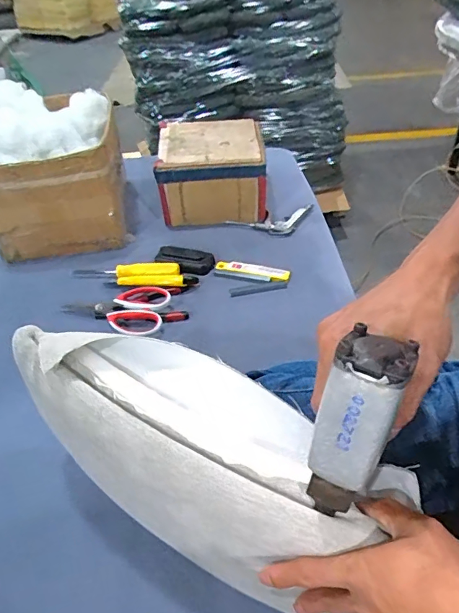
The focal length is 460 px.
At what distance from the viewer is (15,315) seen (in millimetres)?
776

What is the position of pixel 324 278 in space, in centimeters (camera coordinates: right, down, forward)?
(16.8, -4.7, 81.5)

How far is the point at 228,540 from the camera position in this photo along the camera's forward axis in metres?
0.363

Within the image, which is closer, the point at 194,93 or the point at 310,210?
the point at 310,210

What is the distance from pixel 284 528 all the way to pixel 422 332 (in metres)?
0.165

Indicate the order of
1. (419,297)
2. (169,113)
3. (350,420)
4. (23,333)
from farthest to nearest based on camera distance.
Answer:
1. (169,113)
2. (23,333)
3. (419,297)
4. (350,420)

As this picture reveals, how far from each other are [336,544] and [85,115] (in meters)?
0.857

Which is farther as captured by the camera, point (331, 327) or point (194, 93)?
point (194, 93)

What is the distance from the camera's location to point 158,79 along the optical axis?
204.6 cm

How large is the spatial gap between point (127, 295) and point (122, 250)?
191mm

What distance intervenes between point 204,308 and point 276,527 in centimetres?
49.9

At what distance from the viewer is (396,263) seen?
7.143ft

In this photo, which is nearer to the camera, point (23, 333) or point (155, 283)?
point (23, 333)

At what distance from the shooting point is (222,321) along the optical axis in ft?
2.509

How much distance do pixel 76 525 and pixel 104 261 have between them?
0.523 meters

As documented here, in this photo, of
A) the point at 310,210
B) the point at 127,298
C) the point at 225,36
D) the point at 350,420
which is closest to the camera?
the point at 350,420

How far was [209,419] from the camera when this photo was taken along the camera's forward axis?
1.214 ft

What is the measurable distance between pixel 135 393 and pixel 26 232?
607mm

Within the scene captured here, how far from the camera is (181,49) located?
198.8 centimetres

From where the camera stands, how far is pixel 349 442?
262 mm

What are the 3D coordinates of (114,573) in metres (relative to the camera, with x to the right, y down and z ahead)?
(-0.122, 0.282, 0.469)

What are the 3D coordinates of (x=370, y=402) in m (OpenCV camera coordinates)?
(0.077, 0.053, 0.249)

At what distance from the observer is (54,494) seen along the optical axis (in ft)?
1.743
